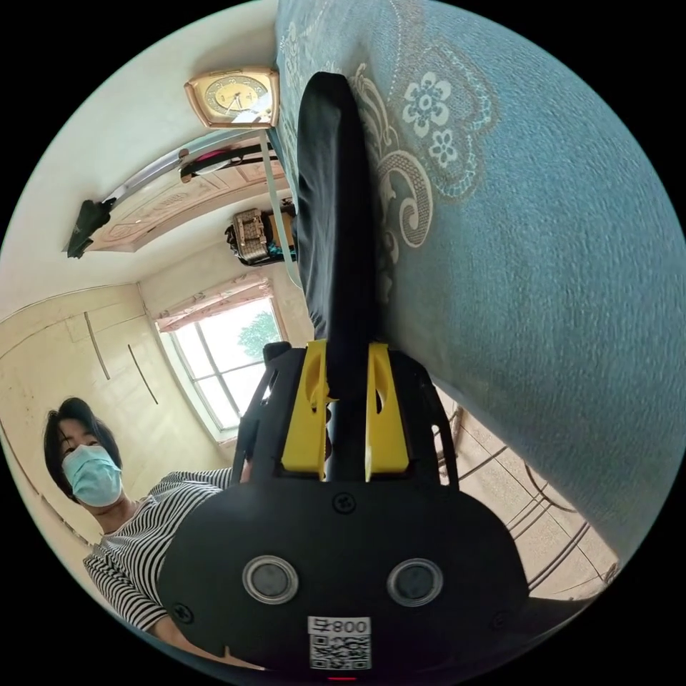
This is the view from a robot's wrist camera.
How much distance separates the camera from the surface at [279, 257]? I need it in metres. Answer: approx. 2.460 metres
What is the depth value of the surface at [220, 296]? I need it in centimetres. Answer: approx. 293.8 centimetres
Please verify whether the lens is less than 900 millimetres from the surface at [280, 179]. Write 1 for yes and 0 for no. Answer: 0
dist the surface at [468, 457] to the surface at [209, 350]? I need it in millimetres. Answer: approx. 4273 millimetres
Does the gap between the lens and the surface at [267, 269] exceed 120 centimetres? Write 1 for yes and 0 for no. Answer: 1
